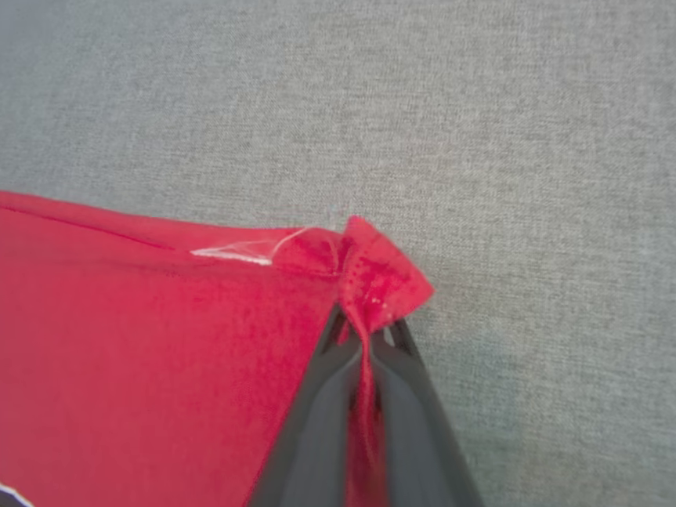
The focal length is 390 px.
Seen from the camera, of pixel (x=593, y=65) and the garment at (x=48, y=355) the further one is the garment at (x=48, y=355).
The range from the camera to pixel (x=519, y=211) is 131 millimeters.
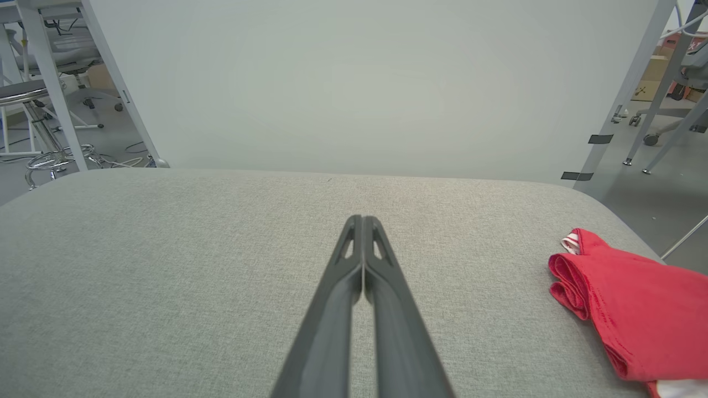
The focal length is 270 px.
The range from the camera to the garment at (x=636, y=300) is 239 millimeters.
